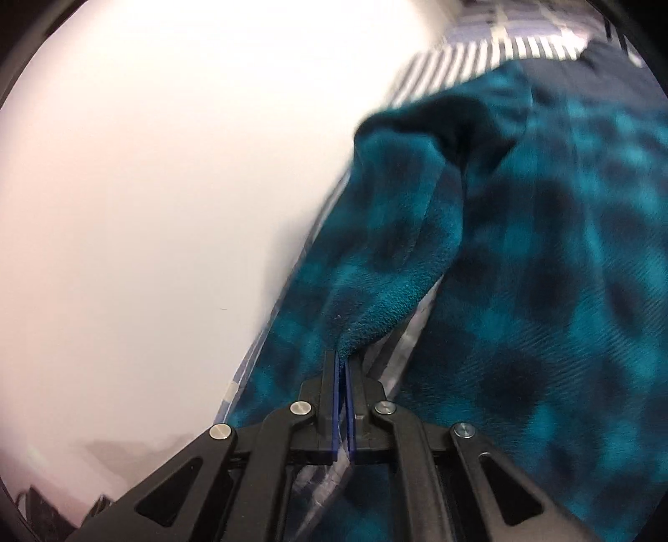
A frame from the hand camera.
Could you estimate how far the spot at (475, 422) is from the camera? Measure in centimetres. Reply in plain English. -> The range from the camera to the spot at (475, 422) is 9.7 cm.
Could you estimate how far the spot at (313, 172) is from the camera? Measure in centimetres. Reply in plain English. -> The range from the camera to the spot at (313, 172) is 22.2 cm.
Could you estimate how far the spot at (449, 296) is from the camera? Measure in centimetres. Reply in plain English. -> The range from the camera to the spot at (449, 296) is 11.9 cm.
